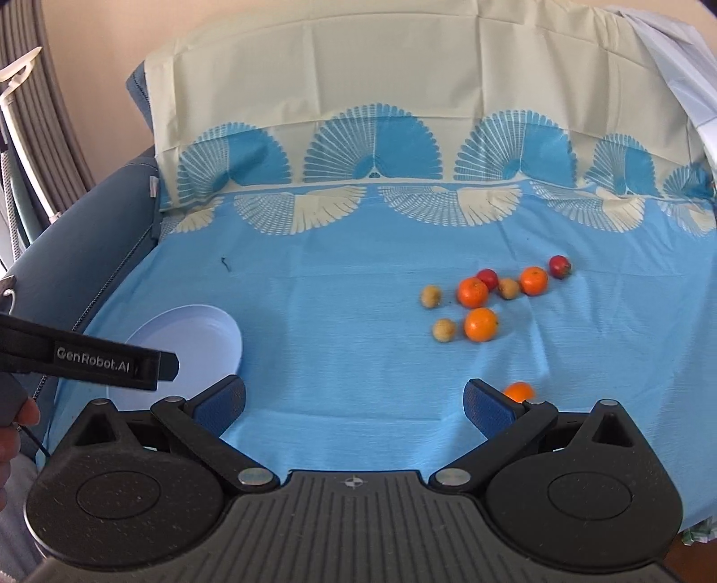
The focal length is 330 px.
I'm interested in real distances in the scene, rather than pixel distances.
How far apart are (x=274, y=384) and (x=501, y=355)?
0.246 metres

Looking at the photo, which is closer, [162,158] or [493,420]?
[493,420]

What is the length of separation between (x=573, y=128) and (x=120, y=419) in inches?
28.06

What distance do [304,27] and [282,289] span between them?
1.545 feet

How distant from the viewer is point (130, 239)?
21.76 inches

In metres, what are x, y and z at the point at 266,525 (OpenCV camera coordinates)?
(-0.014, 0.035, 0.044)

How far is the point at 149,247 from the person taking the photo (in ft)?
1.973

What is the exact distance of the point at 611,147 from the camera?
47.8cm

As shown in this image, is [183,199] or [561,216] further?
[183,199]

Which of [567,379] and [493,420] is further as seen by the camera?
[567,379]

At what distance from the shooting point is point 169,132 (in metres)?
0.562

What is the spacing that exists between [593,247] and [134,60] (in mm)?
1234

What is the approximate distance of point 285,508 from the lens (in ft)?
0.160

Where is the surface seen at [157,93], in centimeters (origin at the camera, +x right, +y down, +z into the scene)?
(-42.2, -44.4, 52.3)

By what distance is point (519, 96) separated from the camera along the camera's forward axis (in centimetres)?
46.9

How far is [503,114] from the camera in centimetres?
49.9

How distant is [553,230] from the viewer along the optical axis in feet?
1.535
